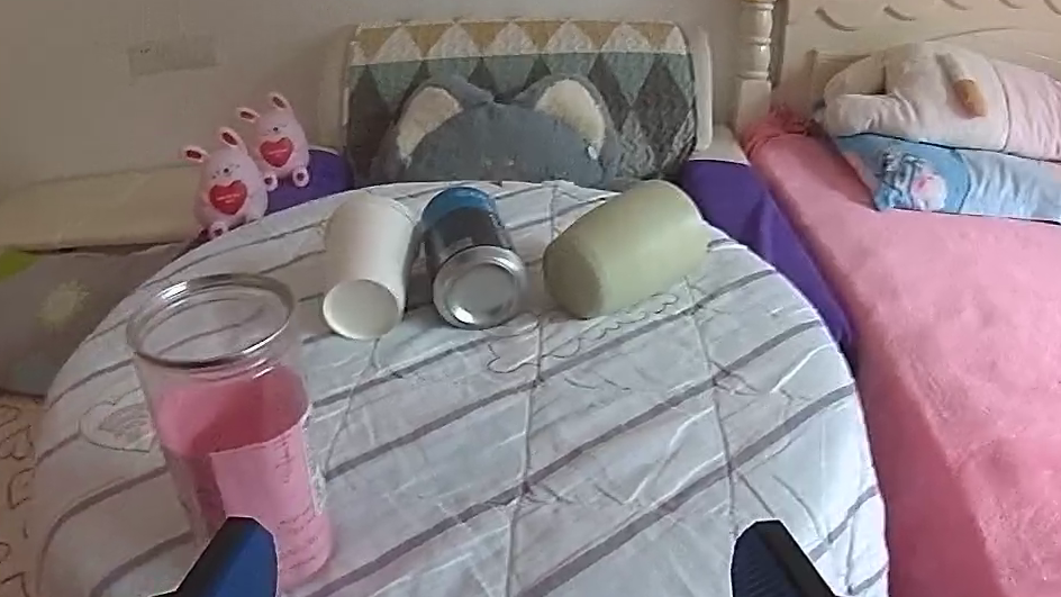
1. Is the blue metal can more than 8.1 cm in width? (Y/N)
N.
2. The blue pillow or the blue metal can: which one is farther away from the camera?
The blue pillow.
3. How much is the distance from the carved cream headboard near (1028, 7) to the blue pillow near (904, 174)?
68.1 cm.
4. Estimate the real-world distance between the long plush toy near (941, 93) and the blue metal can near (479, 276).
109.8 cm.
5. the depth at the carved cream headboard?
106.7 cm.
